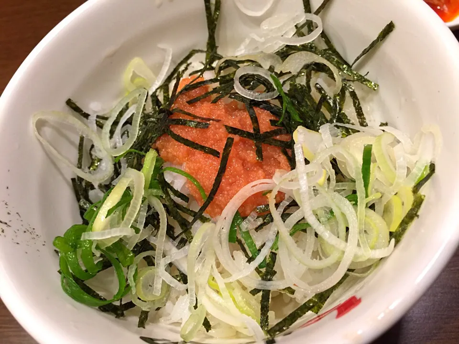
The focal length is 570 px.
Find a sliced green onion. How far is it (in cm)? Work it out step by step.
Location: (82, 294)
Opposite edges: (60, 283), (129, 287)
Apparent size = sqrt((129 - 60)**2 + (287 - 283)**2) = 69 px
True size ~ 1.7 cm
Distance from the camera = focal length * true size / apparent size = 570 * 1.7 / 69 = 14.0 cm
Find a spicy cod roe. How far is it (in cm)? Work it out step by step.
Location: (216, 140)
Opposite edges: (174, 103), (278, 199)
Apparent size = sqrt((278 - 174)**2 + (199 - 103)**2) = 142 px
True size ~ 3.9 cm
Distance from the camera = focal length * true size / apparent size = 570 * 3.9 / 142 = 15.7 cm
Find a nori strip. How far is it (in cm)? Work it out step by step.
Location: (217, 179)
Opposite edges: (190, 227), (233, 139)
Apparent size = sqrt((233 - 190)**2 + (227 - 139)**2) = 98 px
True size ~ 2.5 cm
Distance from the camera = focal length * true size / apparent size = 570 * 2.5 / 98 = 14.5 cm
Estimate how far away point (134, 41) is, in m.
0.163
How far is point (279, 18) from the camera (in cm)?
16.2
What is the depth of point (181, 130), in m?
0.158
